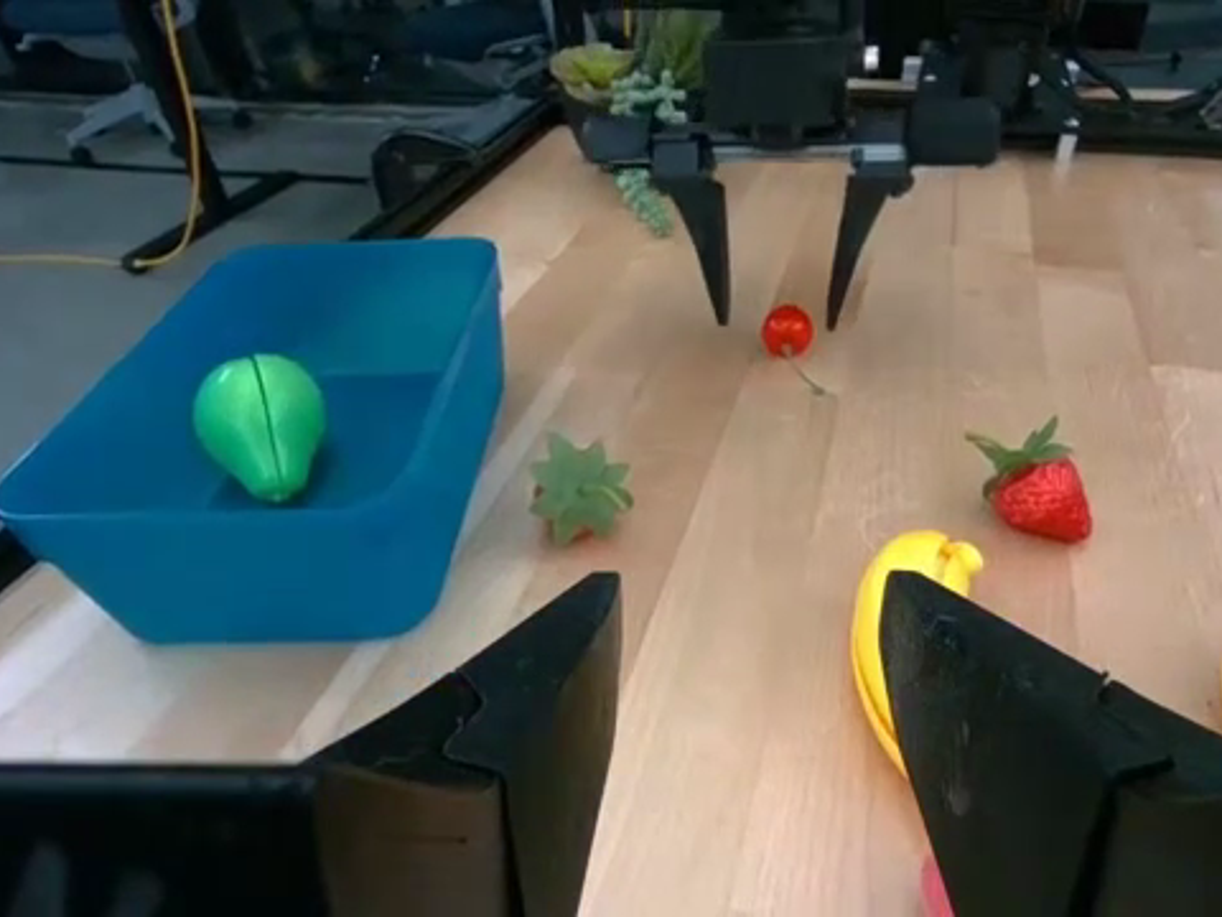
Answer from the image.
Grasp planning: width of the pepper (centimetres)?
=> Best guess: 5.0 cm.
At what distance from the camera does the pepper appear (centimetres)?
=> Roughly 31.7 cm.
